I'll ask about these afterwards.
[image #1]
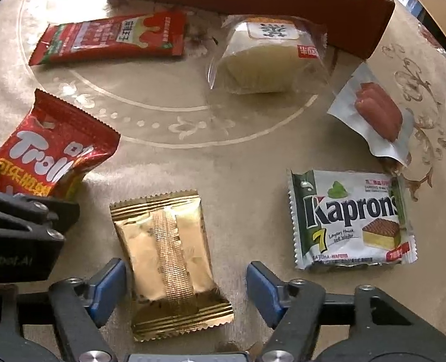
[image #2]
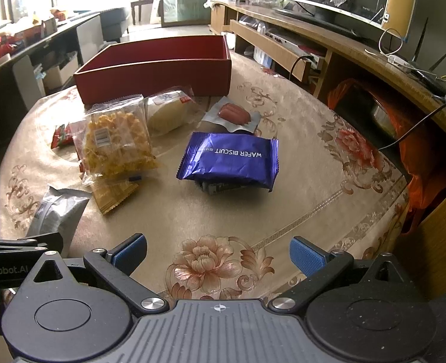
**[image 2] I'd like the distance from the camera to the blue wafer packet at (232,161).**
Its depth is about 221 millimetres.

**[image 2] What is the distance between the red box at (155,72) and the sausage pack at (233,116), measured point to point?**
Around 138 millimetres.

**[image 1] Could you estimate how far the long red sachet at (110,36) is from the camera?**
Approximately 227 millimetres.

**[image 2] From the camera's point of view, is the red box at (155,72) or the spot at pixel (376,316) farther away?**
It's the red box at (155,72).

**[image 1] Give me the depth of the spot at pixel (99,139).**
It's about 161 millimetres away.

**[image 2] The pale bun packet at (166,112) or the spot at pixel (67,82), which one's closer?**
It looks like the pale bun packet at (166,112) is nearer.

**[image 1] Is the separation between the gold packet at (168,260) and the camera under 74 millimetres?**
No

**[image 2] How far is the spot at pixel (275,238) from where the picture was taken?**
Estimated at 205 millimetres.

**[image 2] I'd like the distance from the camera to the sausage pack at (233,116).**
288 millimetres, roughly.

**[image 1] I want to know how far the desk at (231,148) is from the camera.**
I'd estimate 195 millimetres.

